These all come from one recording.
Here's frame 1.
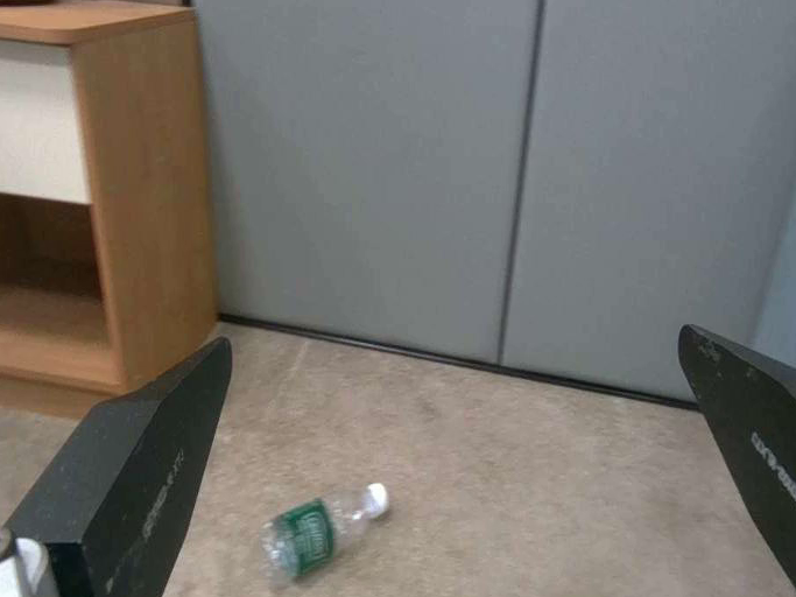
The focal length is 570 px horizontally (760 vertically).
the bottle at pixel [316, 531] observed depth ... 67.6 centimetres
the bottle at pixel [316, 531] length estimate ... 16.8 centimetres
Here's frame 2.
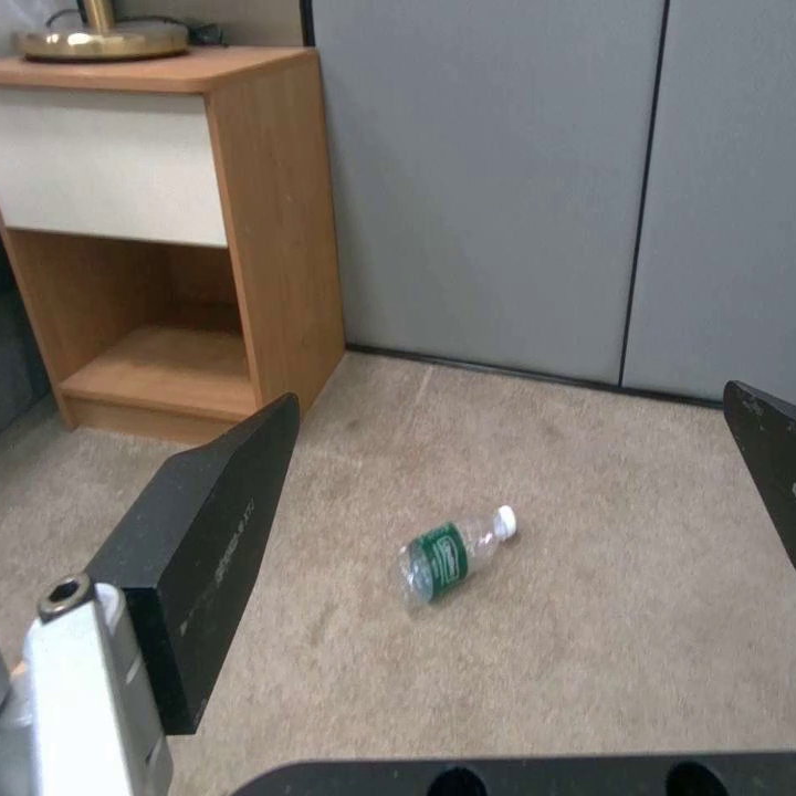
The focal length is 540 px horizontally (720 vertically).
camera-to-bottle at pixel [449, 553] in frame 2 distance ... 66.3 centimetres
